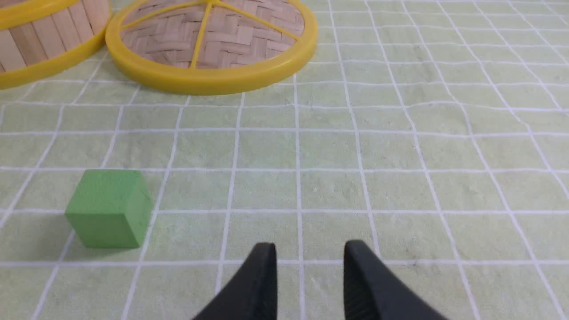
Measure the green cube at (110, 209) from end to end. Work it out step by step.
True size ≈ 5.0 cm
Edge pixels: (66, 209), (151, 209)
Apparent size = 151 − 66 = 85 px
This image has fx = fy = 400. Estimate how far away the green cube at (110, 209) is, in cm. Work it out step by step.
Distance from the camera = focal length × true size / apparent size = 400 × 5.0 / 85 = 23.5 cm
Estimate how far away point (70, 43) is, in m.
0.386
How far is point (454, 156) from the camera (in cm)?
31.1
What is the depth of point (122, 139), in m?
0.318
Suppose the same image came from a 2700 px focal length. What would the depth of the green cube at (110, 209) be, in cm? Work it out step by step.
Distance from the camera = focal length × true size / apparent size = 2700 × 5.0 / 85 = 158.8 cm
